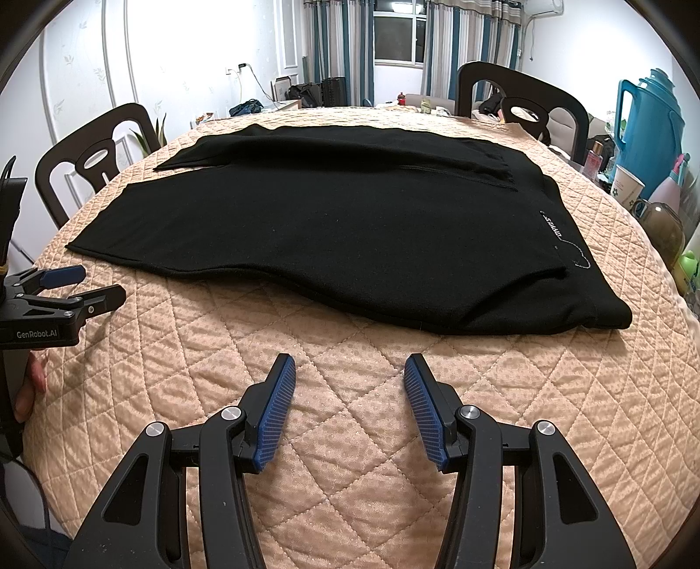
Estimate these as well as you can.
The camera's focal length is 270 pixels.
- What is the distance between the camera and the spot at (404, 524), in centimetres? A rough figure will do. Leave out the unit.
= 8
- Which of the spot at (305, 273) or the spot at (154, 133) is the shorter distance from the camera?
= spot at (305, 273)
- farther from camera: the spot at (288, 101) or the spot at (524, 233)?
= spot at (288, 101)
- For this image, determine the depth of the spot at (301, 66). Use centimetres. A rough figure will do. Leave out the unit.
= 292
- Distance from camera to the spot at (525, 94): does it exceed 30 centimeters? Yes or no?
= Yes.
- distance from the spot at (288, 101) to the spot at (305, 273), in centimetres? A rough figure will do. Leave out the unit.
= 311
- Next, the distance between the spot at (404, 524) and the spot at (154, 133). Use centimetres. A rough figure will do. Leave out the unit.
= 95
